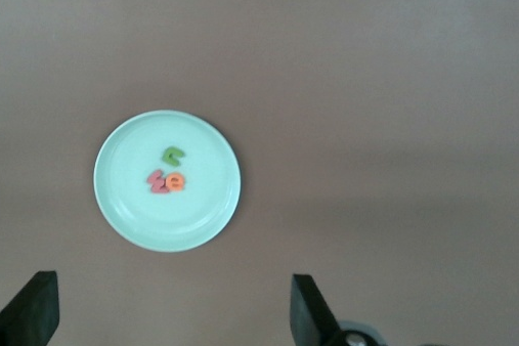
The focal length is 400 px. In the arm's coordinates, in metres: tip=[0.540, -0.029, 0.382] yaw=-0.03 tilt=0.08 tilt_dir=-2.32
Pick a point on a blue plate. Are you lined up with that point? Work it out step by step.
Blue plate: at (177, 219)
Going straight down, the gripper lands at: (208, 134)
Gap right in the image ≈ -0.045 m
Gap up in the image ≈ -0.124 m
Image right, in the arm's axes = (cos(yaw), sin(yaw)) = (cos(-0.03), sin(-0.03)) = (1.000, -0.030)
Image up, in the arm's axes = (-sin(yaw), cos(yaw)) = (0.030, 1.000)
Move = gap right × image right + gap up × image up = -0.045 × (1.000, -0.030) + (-0.124) × (0.030, 1.000) = (-0.049, -0.123) m
New position = tip + move = (0.540, -0.029) + (-0.049, -0.123) = (0.491, -0.152) m
Distance to move = √((-0.049)² + (-0.123)²) = 0.132 m
Lined up (within 0.02 m)? 0.132 ≥ 0.02, so no
